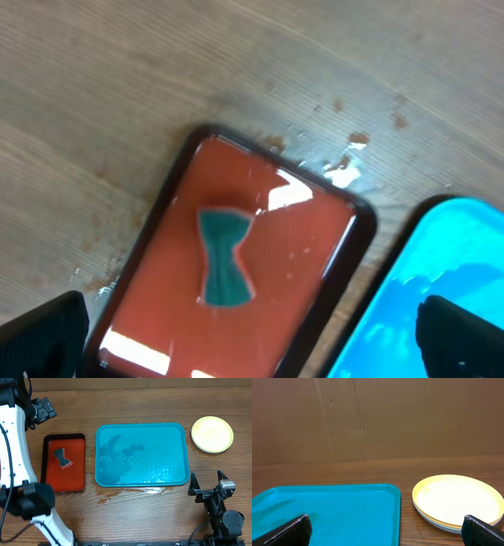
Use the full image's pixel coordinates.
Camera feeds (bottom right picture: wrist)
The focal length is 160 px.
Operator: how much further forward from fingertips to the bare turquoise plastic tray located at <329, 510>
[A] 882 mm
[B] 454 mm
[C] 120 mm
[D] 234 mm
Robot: D
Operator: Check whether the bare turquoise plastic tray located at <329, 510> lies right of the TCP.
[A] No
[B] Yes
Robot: A
